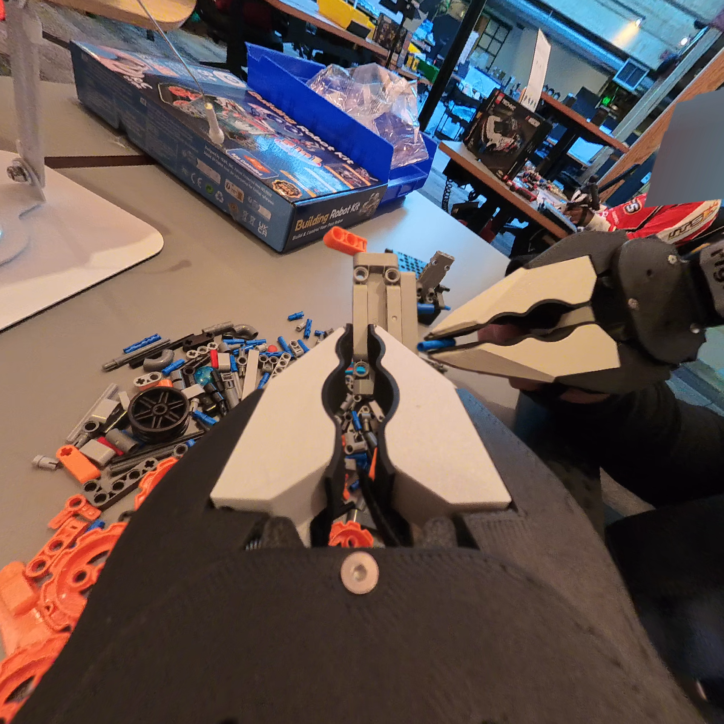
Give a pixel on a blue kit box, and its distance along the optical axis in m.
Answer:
(235, 157), 0.315 m

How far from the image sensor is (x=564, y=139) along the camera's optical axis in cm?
214.8

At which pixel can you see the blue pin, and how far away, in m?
(434,344), 0.152 m

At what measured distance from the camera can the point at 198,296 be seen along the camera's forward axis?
0.26 metres

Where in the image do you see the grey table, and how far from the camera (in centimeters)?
(235, 282), 29.1 centimeters

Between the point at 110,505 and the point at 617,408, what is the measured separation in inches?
14.64

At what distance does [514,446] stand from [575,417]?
10.94 inches

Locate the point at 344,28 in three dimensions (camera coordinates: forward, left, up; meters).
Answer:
(1.999, 0.113, 2.195)

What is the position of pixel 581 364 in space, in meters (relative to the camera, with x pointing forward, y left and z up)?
(0.157, -0.114, -0.001)

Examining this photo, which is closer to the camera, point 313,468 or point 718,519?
point 313,468

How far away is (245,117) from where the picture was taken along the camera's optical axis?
0.39m

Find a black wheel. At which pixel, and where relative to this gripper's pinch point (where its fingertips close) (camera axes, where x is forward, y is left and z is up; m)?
[158,409], offset (0.029, 0.121, -0.044)

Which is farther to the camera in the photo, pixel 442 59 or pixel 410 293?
pixel 442 59

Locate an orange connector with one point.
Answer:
(344, 240)

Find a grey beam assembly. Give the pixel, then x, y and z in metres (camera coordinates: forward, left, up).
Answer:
(378, 298), at (0.154, -0.008, 0.032)

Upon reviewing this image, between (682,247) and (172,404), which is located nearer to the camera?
(172,404)

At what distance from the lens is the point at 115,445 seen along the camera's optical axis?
167 mm

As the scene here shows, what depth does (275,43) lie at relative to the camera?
219.4 centimetres

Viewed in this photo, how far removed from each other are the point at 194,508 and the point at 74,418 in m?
0.17

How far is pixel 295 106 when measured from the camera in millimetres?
466

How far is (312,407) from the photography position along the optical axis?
3.47 inches

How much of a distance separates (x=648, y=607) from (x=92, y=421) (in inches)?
14.91

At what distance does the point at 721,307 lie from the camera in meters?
0.16
